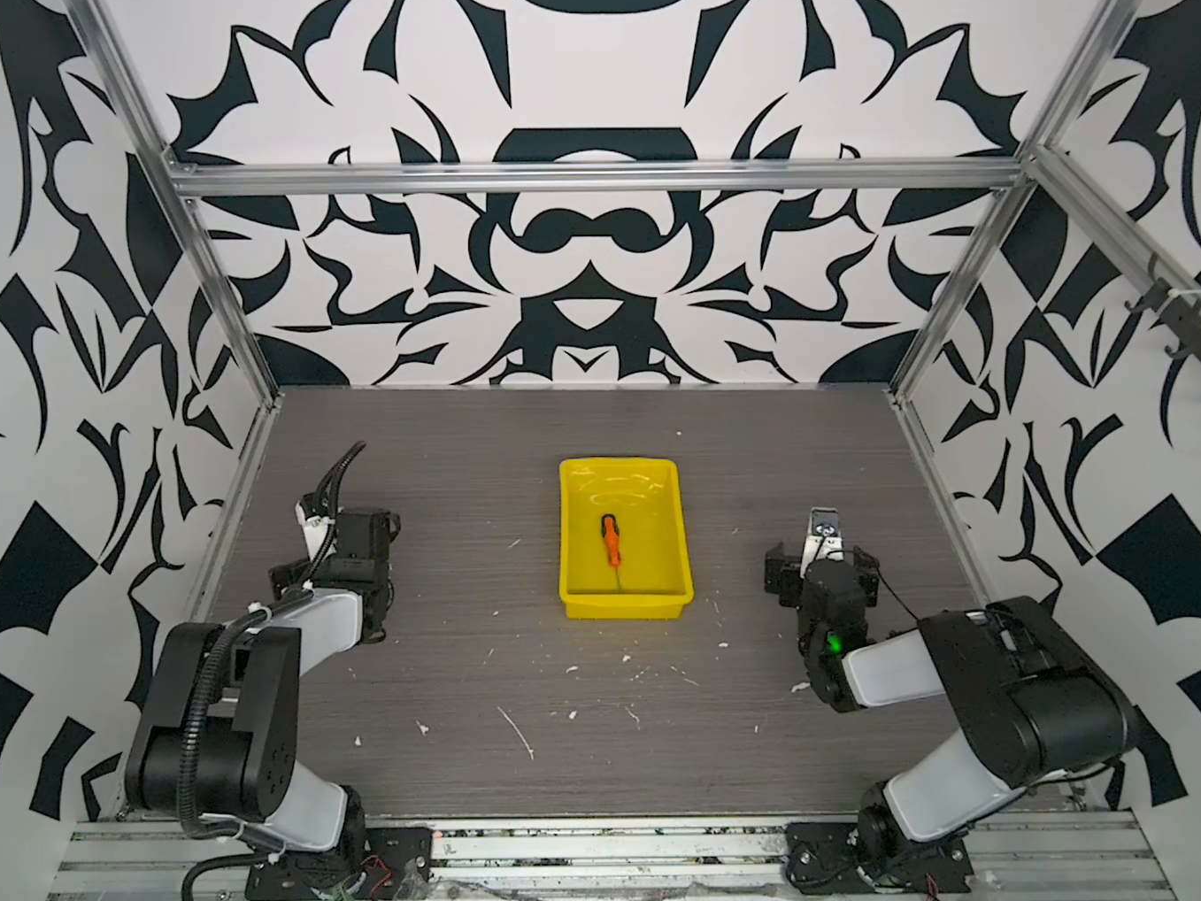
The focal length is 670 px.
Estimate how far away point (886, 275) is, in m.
1.11
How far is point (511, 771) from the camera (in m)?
0.82
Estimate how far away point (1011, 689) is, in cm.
49.2
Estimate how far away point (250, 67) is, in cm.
85.5
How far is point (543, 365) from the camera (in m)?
1.25
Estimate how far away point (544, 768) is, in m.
0.83
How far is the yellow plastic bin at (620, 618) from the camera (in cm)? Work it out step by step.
Actual span ≈ 15.9 cm
Edges: (564, 616), (677, 621)
Span in the image = √((677 - 564)² + (621 - 616)²) = 113 px
Distance = focal length × actual span / span in the image = 670 × 15.9 / 113 = 94.3 cm
